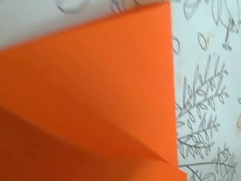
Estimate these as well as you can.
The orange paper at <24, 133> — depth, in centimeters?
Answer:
Around 6.1 cm.
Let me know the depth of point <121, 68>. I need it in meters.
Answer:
Around 0.079 m.
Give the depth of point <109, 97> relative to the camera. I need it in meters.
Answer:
Around 0.078 m.
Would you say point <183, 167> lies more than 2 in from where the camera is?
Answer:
Yes.
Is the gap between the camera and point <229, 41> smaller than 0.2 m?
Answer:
Yes.
